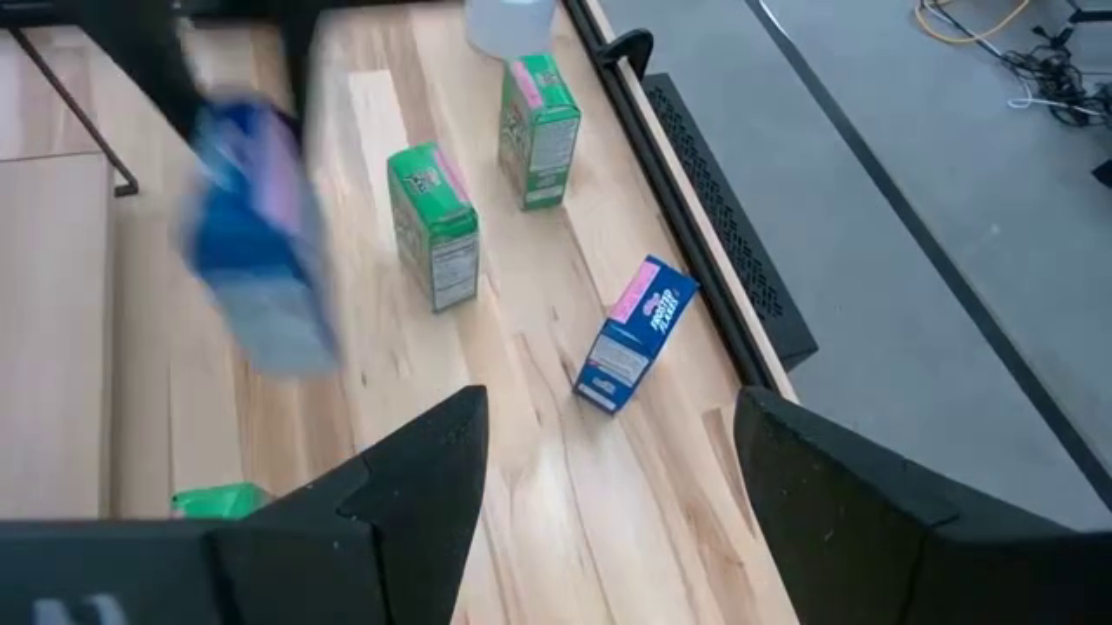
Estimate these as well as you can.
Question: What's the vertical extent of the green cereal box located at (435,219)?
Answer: approximately 5.1 in

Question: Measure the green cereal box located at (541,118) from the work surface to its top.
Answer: approximately 4.9 in

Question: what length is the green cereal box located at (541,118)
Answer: approximately 5.3 in

